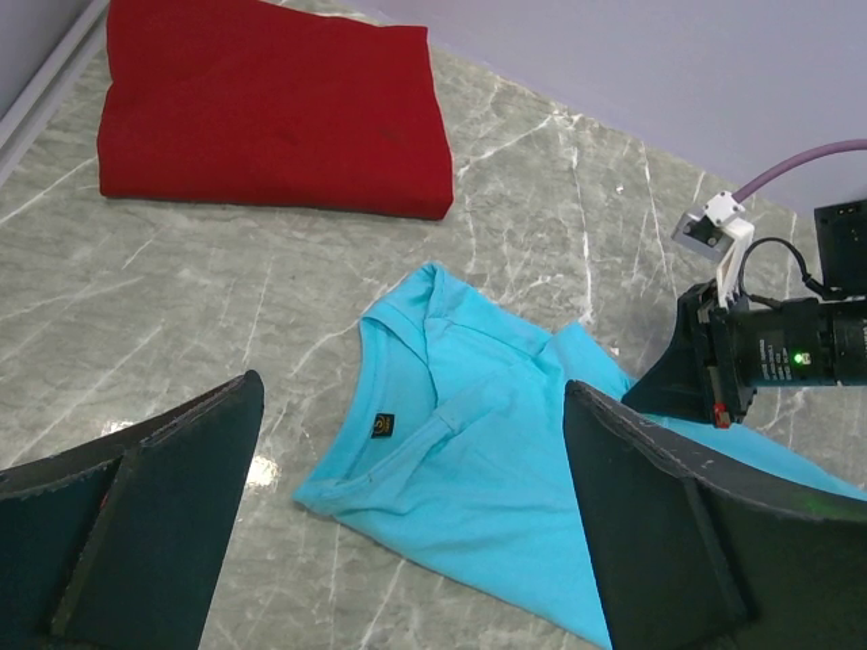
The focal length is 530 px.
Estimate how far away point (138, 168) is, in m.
0.376
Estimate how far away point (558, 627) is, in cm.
38.0
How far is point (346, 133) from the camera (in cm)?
44.0
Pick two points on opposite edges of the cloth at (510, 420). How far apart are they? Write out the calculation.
Physical size ≈ 21.4 cm
Edge pixels: (445, 575), (548, 333)
Apparent size = √((548 - 445)² + (575 - 333)²) = 263 px
